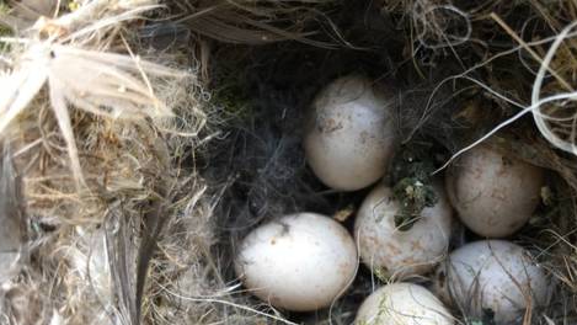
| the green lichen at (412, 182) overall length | 1.2 cm |
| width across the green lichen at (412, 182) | 0.6 cm |
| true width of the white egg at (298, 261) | 1.3 cm |
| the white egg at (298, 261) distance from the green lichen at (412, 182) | 1.9 cm |
